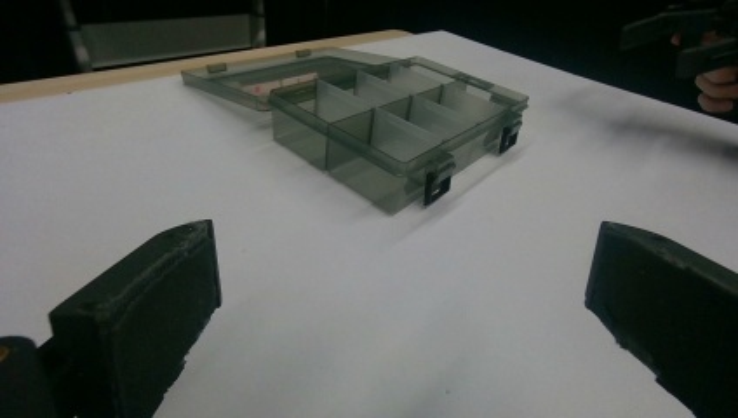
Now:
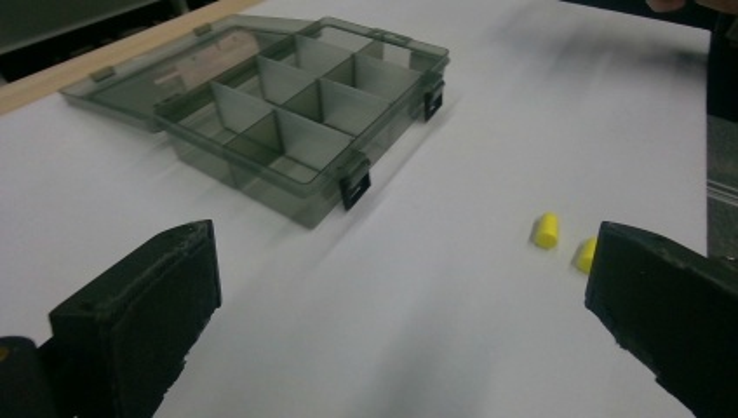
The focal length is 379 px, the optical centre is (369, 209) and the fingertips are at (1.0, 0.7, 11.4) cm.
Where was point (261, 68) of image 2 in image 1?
[359, 83]
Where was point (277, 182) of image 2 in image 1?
[376, 158]
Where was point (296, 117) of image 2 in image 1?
[393, 117]
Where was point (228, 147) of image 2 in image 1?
[335, 125]
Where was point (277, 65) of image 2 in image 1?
[375, 80]
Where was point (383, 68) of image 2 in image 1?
[468, 100]
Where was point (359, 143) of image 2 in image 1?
[449, 146]
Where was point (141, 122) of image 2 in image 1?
[251, 103]
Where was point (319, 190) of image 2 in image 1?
[409, 177]
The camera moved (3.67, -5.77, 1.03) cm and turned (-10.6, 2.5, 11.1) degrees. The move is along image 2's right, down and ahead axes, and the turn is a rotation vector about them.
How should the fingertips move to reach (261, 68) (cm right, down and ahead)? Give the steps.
In image 1: (359, 83)
Lens distortion: small
Corrected for the turn = (359, 83) rotated by (10.6, -2.5, -11.1) degrees = (308, 5)
Shift in y = 5 - 68 = -63 px
Pixels from centre = 5 - 209 = -204 px
Depth = (focal length · move down - pixels from centre · move ahead) / shift = (379 · (-5.77) - (-204) · 1.03) / (-63) = (-2186.83 - (-210.12)) / (-63) = -1976.71 / (-63) = 31.4 cm
Right of the camera = (x - centre x) · depth / focal length = (261 - 369) · 31.4 / 379 = -8.9 cm
Down from the camera = (y - centre y) · depth / focal length = (68 - 209) · 31.4 / 379 = -11.7 cm
Offset = (right, down, depth) - fingertips = (-8.9, -11.7, 31.4) - (1.0, 0.7, 11.4) = (-9.9, -12.4, 20.0) cm
Between the fingers? no
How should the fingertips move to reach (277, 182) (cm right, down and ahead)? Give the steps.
In image 1: (376, 158)
Lens distortion: small
Corrected for the turn = (376, 158) rotated by (10.6, -2.5, -11.1) degrees = (342, 86)
Shift in y = 86 - 182 = -96 px
Pixels from centre = 86 - 209 = -123 px
Depth = (focal length · move down - pixels from centre · move ahead) / shift = (379 · (-5.77) - (-123) · 1.03) / (-96) = (-2186.83 - (-126.69)) / (-96) = -2060.14 / (-96) = 21.5 cm
Right of the camera = (x - centre x) · depth / focal length = (277 - 369) · 21.5 / 379 = -5.2 cm
Down from the camera = (y - centre y) · depth / focal length = (182 - 209) · 21.5 / 379 = -1.5 cm
Offset = (right, down, depth) - fingertips = (-5.2, -1.5, 21.5) - (1.0, 0.7, 11.4) = (-6.2, -2.2, 10.1) cm
Between the fingers? no
